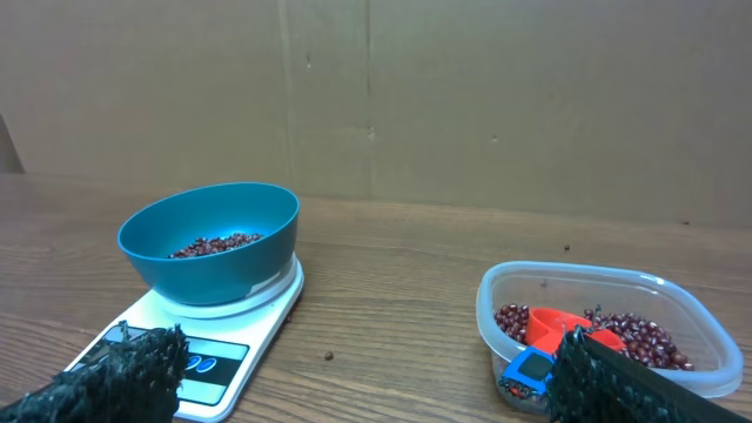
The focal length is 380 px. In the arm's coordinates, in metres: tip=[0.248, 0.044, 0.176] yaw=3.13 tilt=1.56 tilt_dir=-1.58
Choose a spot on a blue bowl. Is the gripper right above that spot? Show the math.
Blue bowl: at (249, 207)
Where the gripper would land: below the picture
Error right in the picture ≈ -0.151 m
Error up in the picture ≈ 0.337 m
Picture right, in the arm's axes = (cos(yaw), sin(yaw)) = (cos(3.13), sin(3.13)) = (-1.000, 0.012)
Picture up, in the arm's axes = (-sin(yaw), cos(yaw)) = (-0.012, -1.000)
Move = error right × picture right + error up × picture up = -0.151 × (-1.000, 0.012) + 0.337 × (-0.012, -1.000) = (0.147, -0.339) m
New position = tip + move = (0.248, 0.044) + (0.147, -0.339) = (0.395, -0.295) m
Length of the move = √(0.147² + (-0.339)²) = 0.369 m
Lined up (within 0.02 m)? 0.369 ≥ 0.02, so no
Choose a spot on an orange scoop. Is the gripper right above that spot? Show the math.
Orange scoop: at (546, 317)
Where the gripper would land: below the picture
Error right in the picture ≈ 0.137 m
Error up in the picture ≈ 0.172 m
Picture right, in the arm's axes = (cos(yaw), sin(yaw)) = (cos(3.13), sin(3.13)) = (-1.000, 0.012)
Picture up, in the arm's axes = (-sin(yaw), cos(yaw)) = (-0.012, -1.000)
Move = error right × picture right + error up × picture up = 0.137 × (-1.000, 0.012) + 0.172 × (-0.012, -1.000) = (-0.139, -0.170) m
New position = tip + move = (0.248, 0.044) + (-0.139, -0.170) = (0.109, -0.126) m
Length of the move = √((-0.139)² + (-0.170)²) = 0.220 m
Lined up (within 0.02 m)? 0.220 ≥ 0.02, so no
